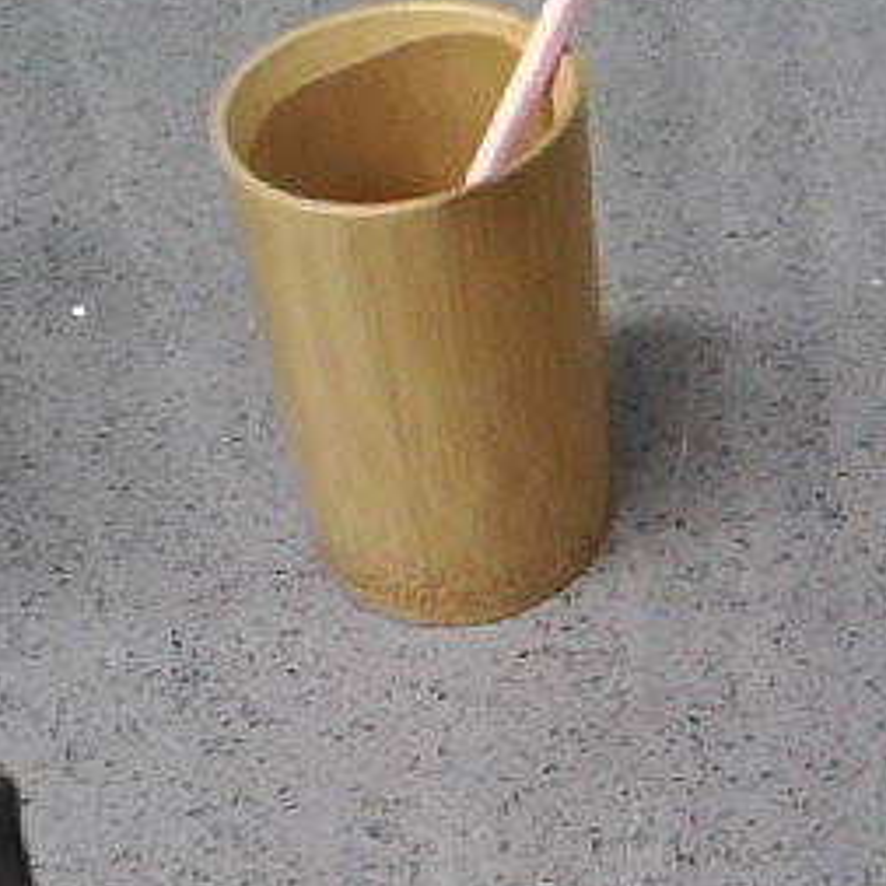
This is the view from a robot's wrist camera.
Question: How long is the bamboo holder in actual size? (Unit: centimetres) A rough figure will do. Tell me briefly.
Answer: Looks like 15 centimeters.

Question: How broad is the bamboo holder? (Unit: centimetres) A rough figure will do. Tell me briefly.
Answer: Maybe 7 centimeters.

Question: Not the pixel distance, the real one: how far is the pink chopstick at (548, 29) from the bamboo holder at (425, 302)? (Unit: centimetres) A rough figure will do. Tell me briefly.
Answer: approx 7 centimeters

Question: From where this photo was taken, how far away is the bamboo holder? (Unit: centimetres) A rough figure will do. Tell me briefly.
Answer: It's roughly 35 centimeters from the lens.

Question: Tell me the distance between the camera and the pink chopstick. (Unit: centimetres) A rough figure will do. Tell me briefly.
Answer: 37 centimeters, roughly.

